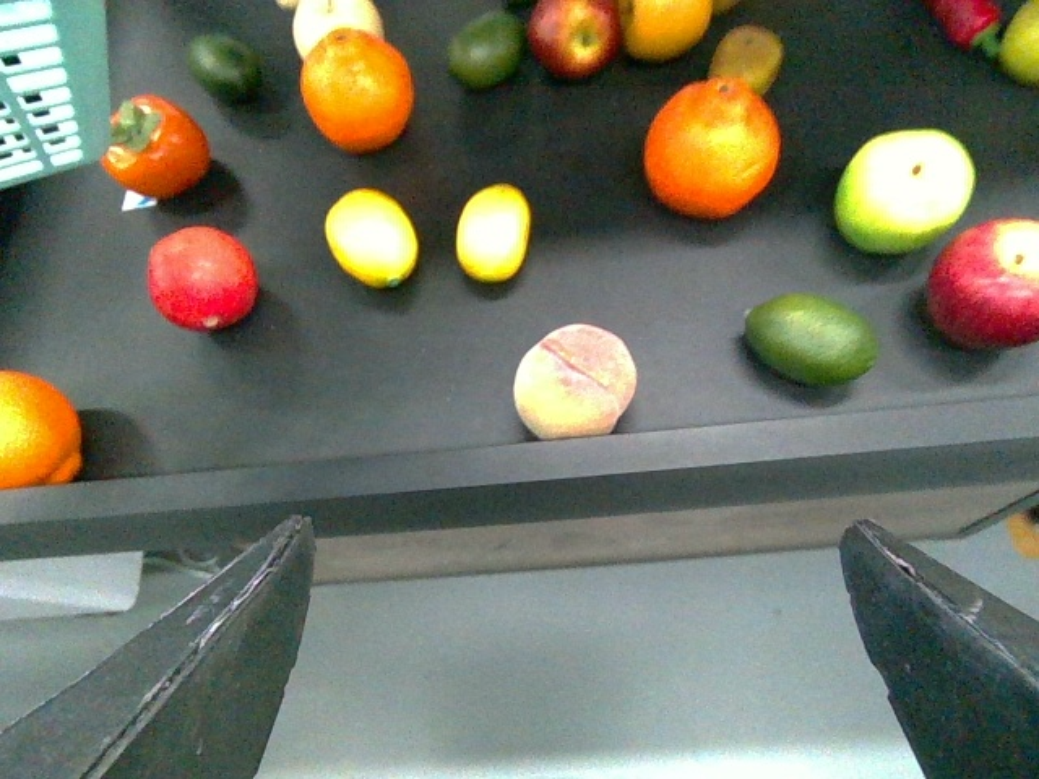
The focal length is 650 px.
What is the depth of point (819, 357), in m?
0.395
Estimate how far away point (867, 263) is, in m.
0.455
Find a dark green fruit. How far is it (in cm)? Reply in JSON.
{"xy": [810, 340], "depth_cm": 39.5}
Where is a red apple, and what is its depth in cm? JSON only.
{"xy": [986, 284], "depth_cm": 38.0}
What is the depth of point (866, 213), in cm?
43.4
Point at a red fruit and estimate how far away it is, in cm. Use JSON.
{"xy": [203, 276], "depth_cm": 45.6}
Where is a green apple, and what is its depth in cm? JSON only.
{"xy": [905, 190], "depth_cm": 41.9}
